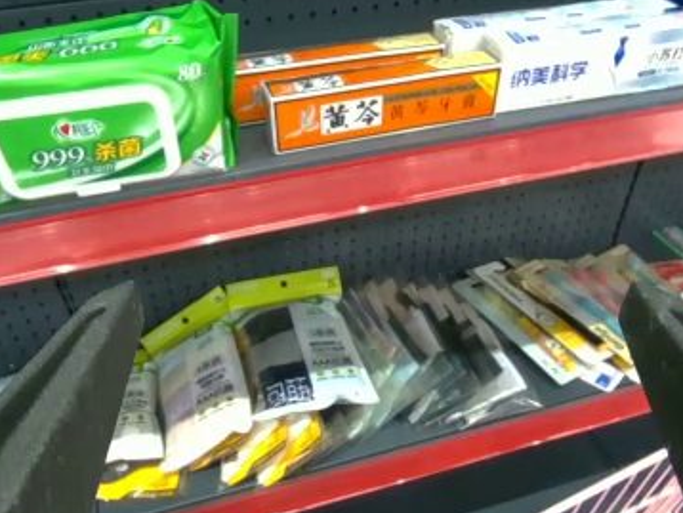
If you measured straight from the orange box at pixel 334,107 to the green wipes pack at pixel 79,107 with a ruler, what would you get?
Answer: 17.7 cm
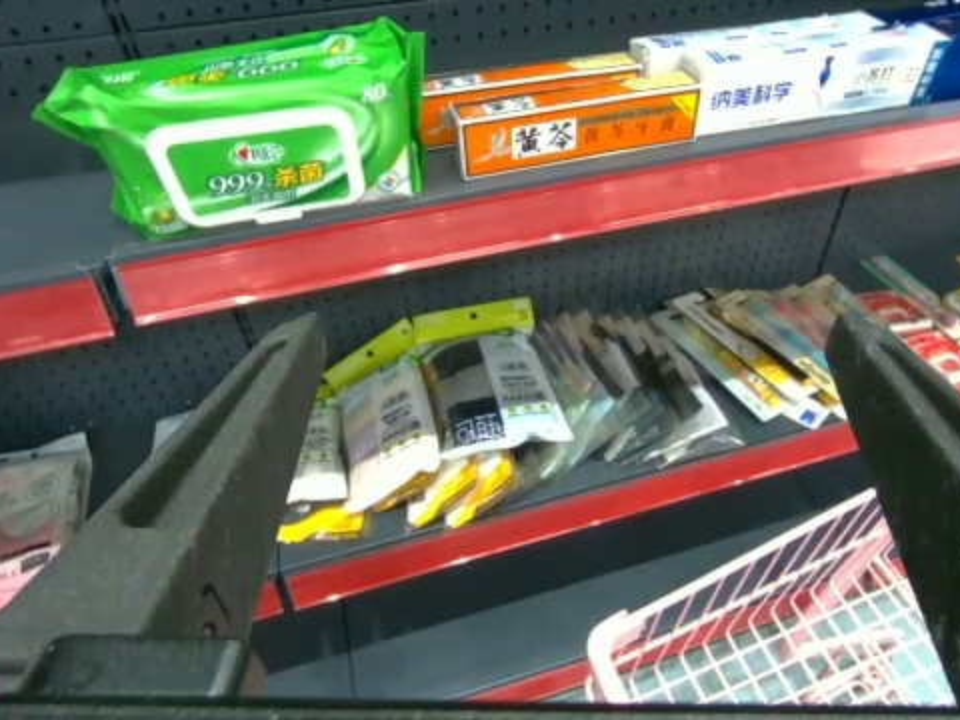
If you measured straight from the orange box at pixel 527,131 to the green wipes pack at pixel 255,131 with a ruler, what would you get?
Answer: 17.8 cm
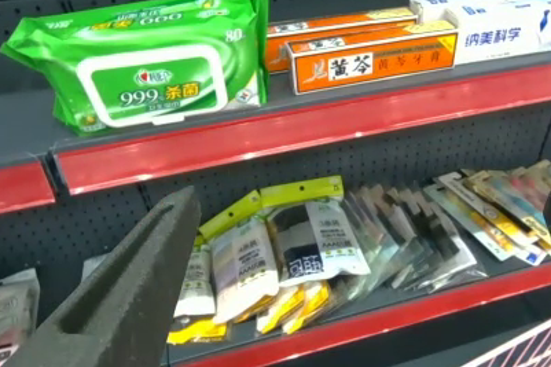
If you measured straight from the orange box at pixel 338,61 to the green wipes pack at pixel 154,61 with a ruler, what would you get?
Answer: 17.7 cm
